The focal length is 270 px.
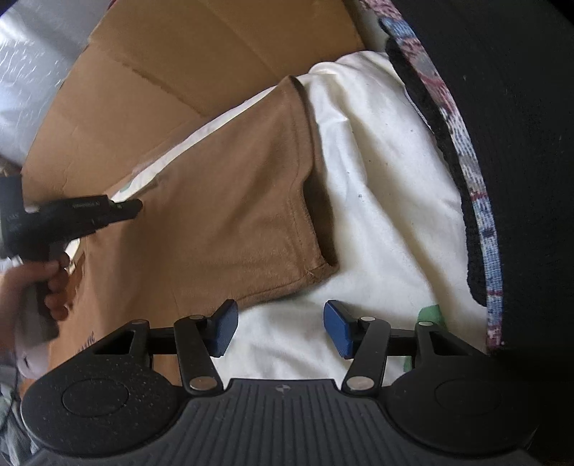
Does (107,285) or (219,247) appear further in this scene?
(107,285)

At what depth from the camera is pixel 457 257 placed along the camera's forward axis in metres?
0.12

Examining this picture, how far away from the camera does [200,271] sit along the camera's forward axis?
213 mm

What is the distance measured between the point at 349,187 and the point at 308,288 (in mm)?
70

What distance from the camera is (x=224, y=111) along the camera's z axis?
1.042ft

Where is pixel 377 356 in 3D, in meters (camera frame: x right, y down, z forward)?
(0.026, 0.032, 0.066)

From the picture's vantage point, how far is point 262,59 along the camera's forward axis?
0.24 meters

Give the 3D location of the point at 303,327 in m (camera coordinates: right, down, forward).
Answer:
(0.011, 0.054, 0.160)

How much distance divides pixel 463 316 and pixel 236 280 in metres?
0.15

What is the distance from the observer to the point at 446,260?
4.94 inches

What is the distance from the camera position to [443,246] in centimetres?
12.9

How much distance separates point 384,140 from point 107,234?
1.298ft

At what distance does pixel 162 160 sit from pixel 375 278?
340 mm

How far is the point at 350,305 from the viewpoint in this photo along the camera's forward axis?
149 mm

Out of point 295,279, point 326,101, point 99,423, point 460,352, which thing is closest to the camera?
point 99,423

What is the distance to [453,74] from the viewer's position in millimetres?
63

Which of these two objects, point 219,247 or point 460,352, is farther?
point 219,247
